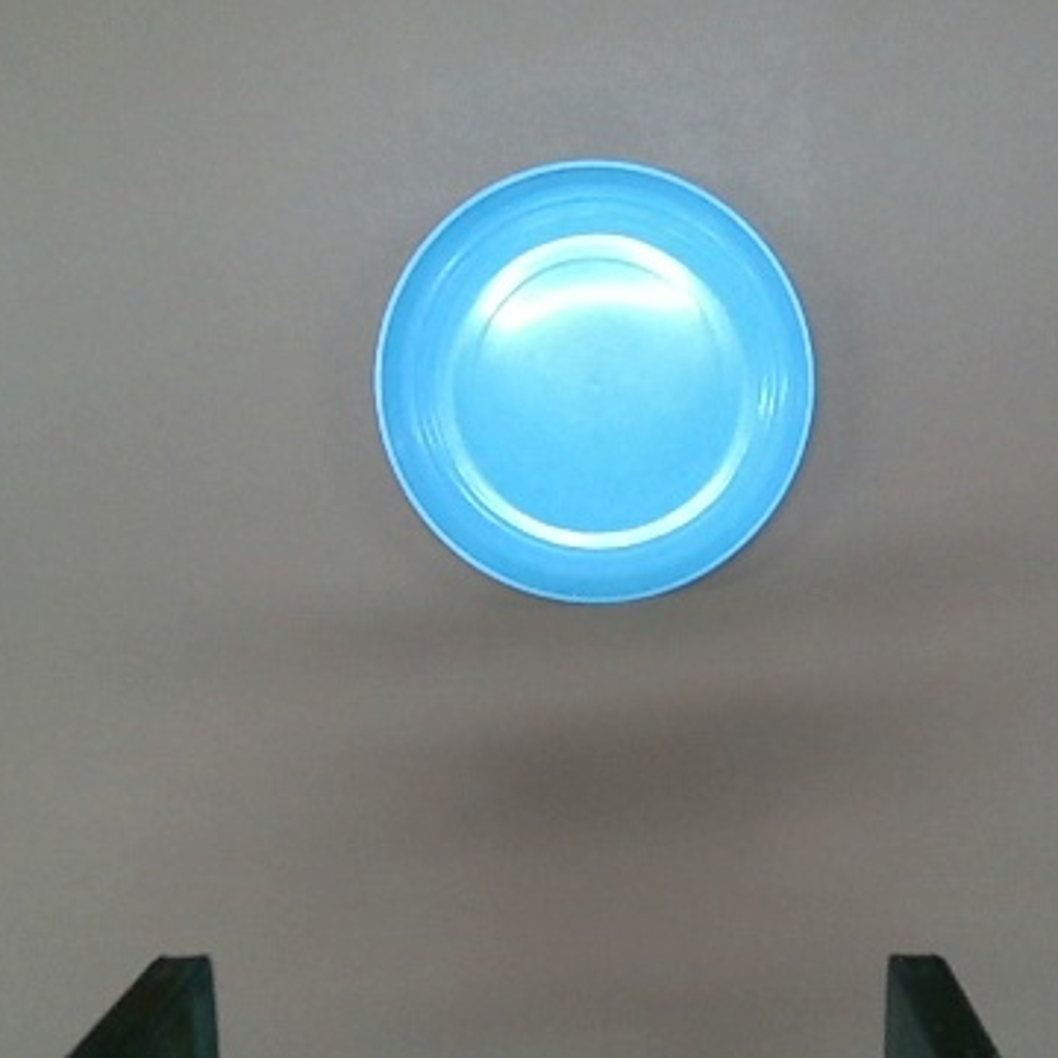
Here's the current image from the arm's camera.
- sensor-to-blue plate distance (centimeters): 53.0
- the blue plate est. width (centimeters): 19.7
